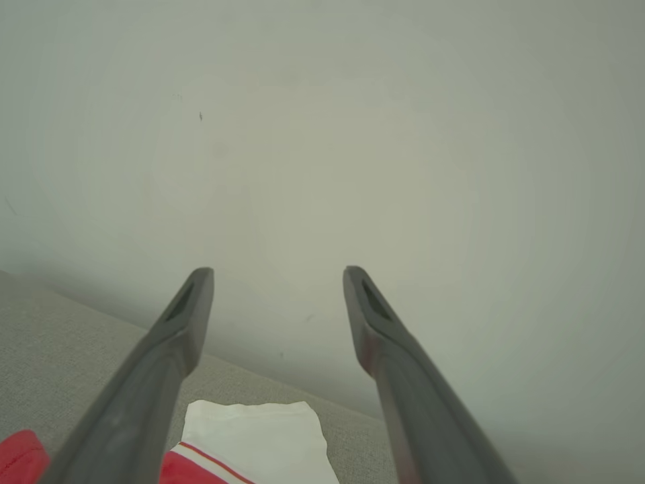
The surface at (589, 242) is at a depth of 0.350 metres.
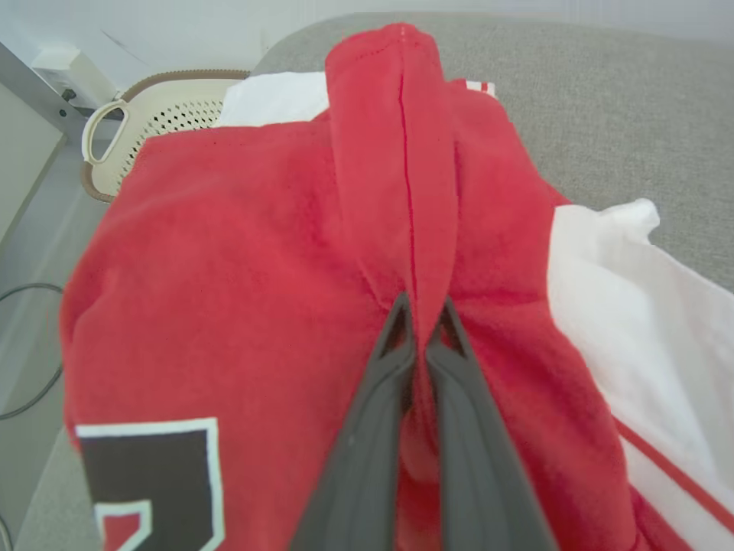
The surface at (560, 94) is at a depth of 0.188 metres.
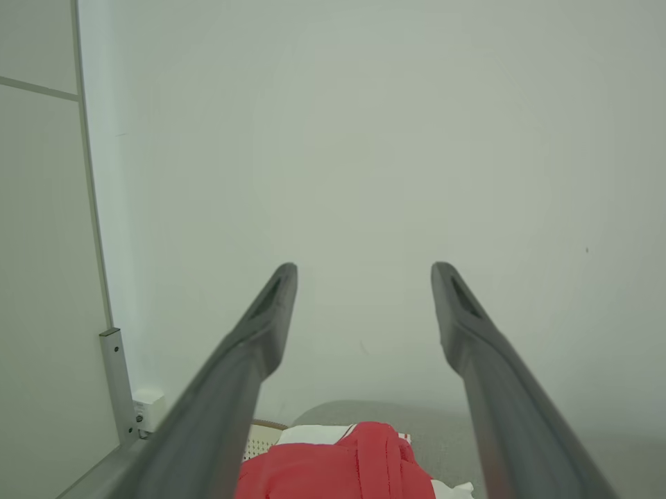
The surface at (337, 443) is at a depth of 0.402 metres.
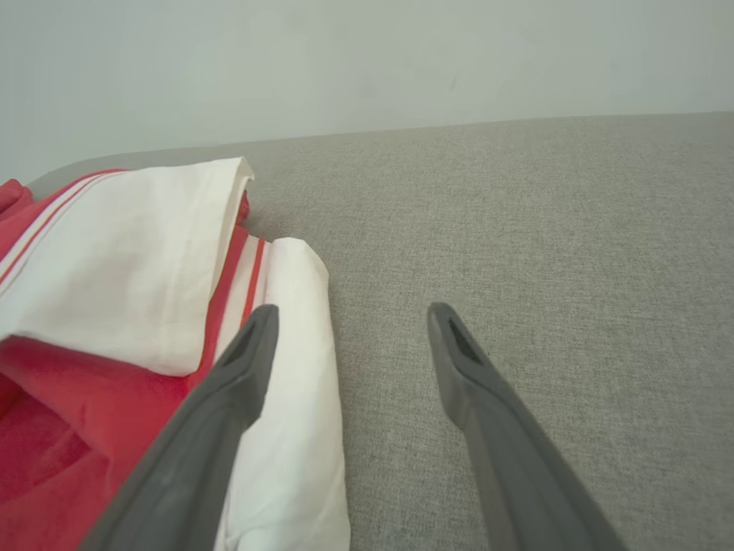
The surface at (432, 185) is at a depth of 0.256 metres.
